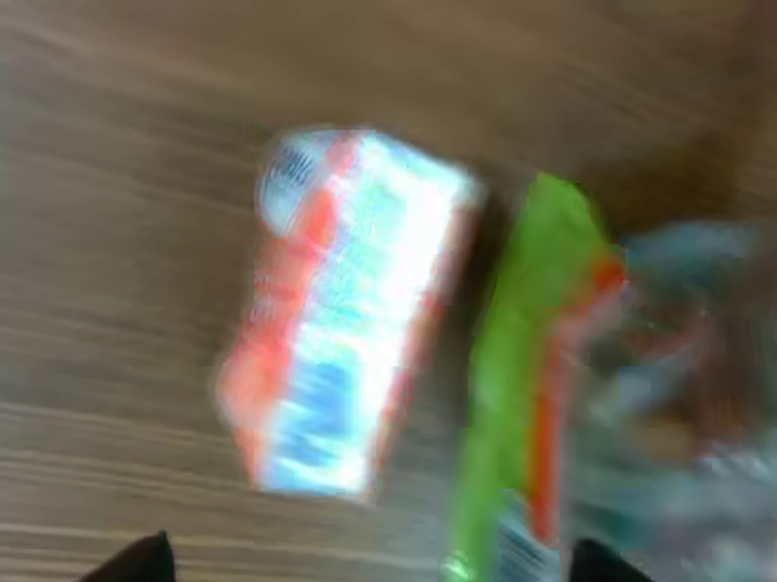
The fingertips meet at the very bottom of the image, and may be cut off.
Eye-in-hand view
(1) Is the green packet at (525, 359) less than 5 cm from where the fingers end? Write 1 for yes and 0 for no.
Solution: 0
